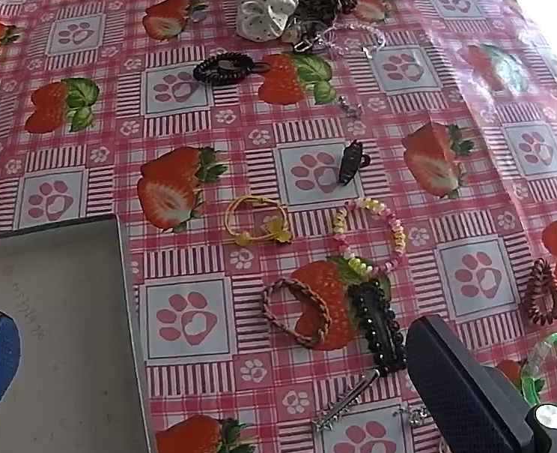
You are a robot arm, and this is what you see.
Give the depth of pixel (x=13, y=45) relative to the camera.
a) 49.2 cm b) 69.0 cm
a)
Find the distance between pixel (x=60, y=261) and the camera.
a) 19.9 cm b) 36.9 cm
b)
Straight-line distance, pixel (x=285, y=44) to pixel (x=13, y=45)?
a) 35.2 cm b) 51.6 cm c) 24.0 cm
a)
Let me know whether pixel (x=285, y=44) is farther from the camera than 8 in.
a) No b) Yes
b)
